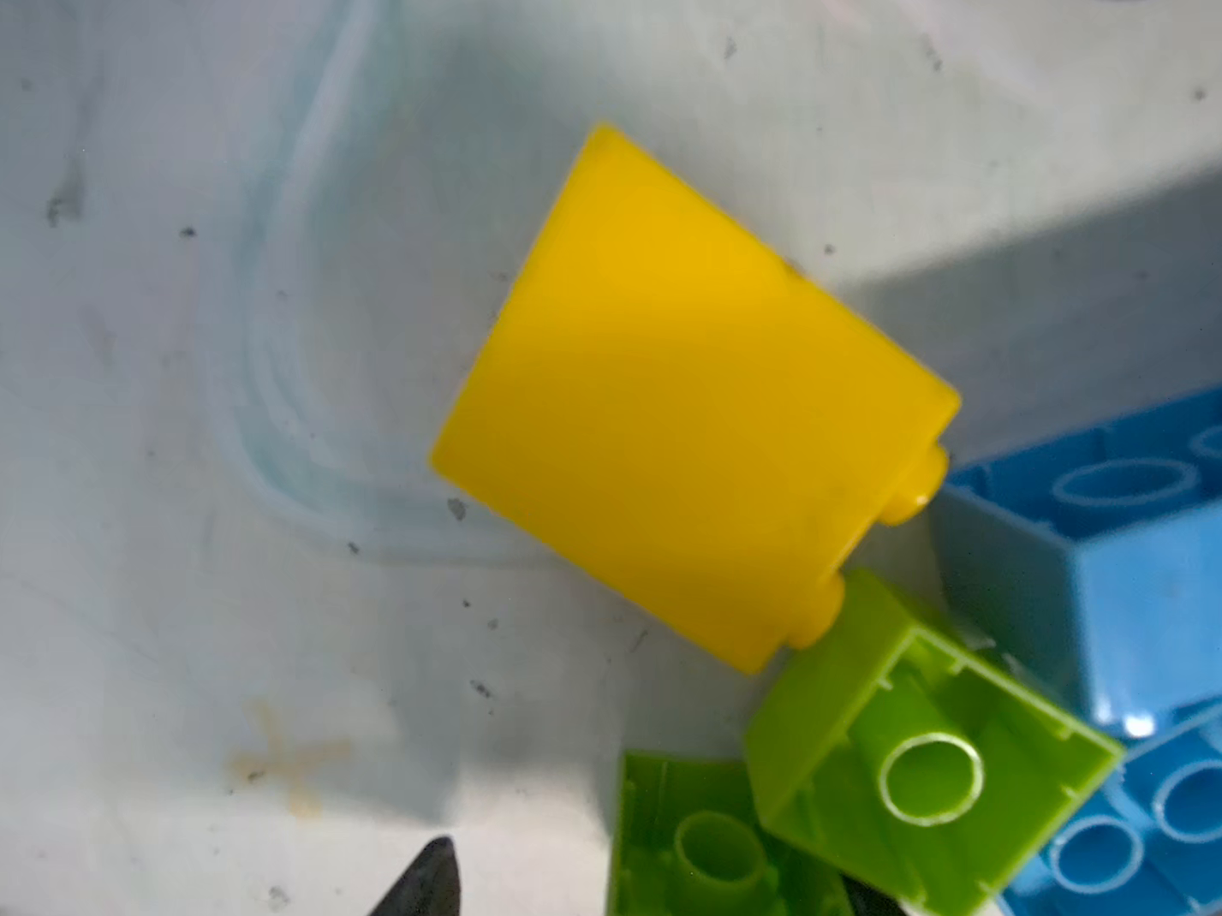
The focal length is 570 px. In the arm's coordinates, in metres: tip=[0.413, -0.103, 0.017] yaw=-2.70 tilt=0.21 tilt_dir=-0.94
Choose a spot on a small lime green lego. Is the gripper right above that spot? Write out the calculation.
Small lime green lego: pixel (922, 771)
Spot straight below the gripper: (628, 821)
Error right in the image ≈ 0.038 m
Error up in the image ≈ 0.026 m
Image right, in the arm's axes = (cos(yaw), sin(yaw)) = (cos(-2.70), sin(-2.70)) = (-0.904, -0.427)
Image up, in the arm's axes = (-sin(yaw), cos(yaw)) = (0.427, -0.904)
Move = error right · image right + error up · image up = 0.038 · (-0.904, -0.427) + 0.026 · (0.427, -0.904) = (-0.023, -0.040) m
Target = tip + move = (0.413, -0.103) + (-0.023, -0.040) = (0.390, -0.143) m
Distance to move = √((-0.023)² + (-0.040)²) = 0.046 m
Lined up (within 0.02 m)? 0.046 ≥ 0.02, so no
